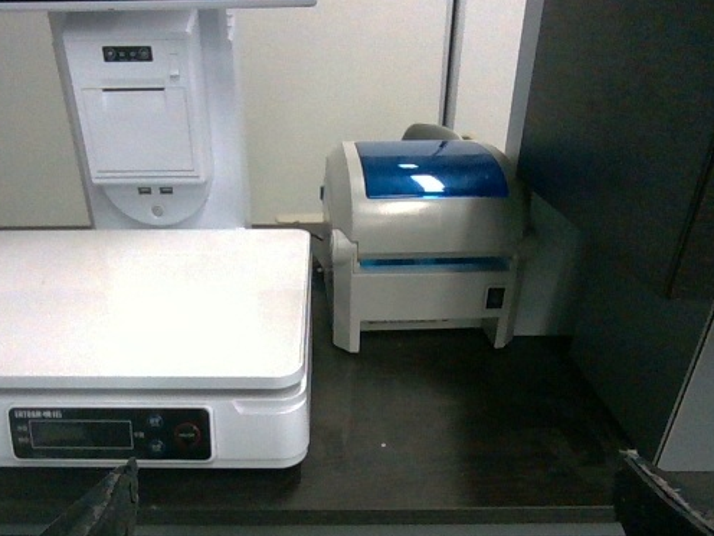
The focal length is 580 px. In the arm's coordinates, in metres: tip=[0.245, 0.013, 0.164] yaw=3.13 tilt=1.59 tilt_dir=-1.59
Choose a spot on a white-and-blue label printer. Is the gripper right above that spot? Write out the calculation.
White-and-blue label printer: at (426, 237)
Going straight down, the gripper lands: below the picture
Gap right in the picture: about 0.083 m
Gap up in the picture: about 0.411 m
Picture right, in the arm's axes = (cos(yaw), sin(yaw)) = (cos(3.13), sin(3.13)) = (-1.000, 0.012)
Picture up, in the arm's axes = (-sin(yaw), cos(yaw)) = (-0.012, -1.000)
Move = gap right * picture right + gap up * picture up = 0.083 * (-1.000, 0.012) + 0.411 * (-0.012, -1.000) = (-0.088, -0.410) m
New position = tip + move = (0.245, 0.013) + (-0.088, -0.410) = (0.157, -0.397) m
Distance to move = sqrt((-0.088)^2 + (-0.410)^2) = 0.419 m
Lined up (within 0.02 m)? 0.419 >= 0.02, so no
